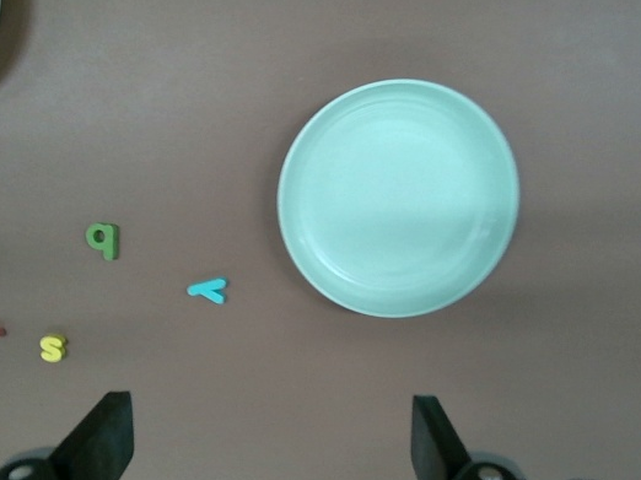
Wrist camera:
Which way should I jog the tool to line it up with the blue plate near (398, 193), left or right? Tell me briefly. My answer: right.
Give the along-axis distance from the fingertip plane to the blue plate near (398, 193). Tell me briefly. 25.6 cm.
camera view, up or down, to get the fingers pointed at the blue plate near (398, 193)
Tell me briefly. Move the hand up.
